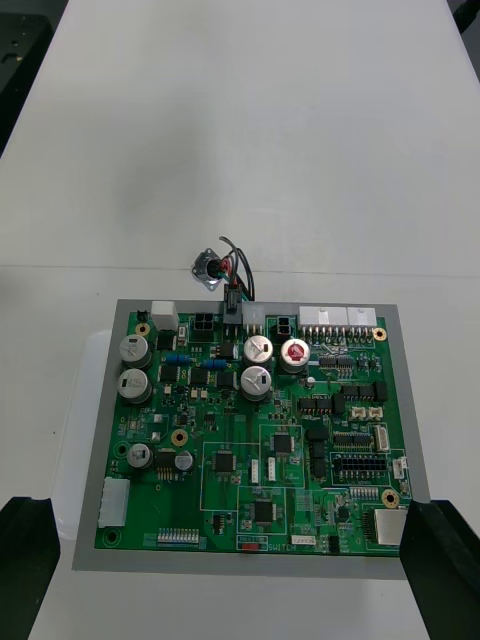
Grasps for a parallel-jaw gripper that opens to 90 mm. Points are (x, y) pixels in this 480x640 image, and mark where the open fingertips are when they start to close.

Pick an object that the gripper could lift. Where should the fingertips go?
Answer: [[234, 317], [282, 431]]

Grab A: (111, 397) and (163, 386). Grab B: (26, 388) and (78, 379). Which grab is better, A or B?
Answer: A

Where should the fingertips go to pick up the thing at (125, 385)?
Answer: [[97, 395], [176, 382]]

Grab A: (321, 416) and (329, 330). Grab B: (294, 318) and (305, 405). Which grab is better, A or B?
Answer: B

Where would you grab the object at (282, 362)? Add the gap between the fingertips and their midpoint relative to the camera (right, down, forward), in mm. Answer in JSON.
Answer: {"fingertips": [[281, 326], [304, 397]], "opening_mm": 49, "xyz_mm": [37, 25, 249]}

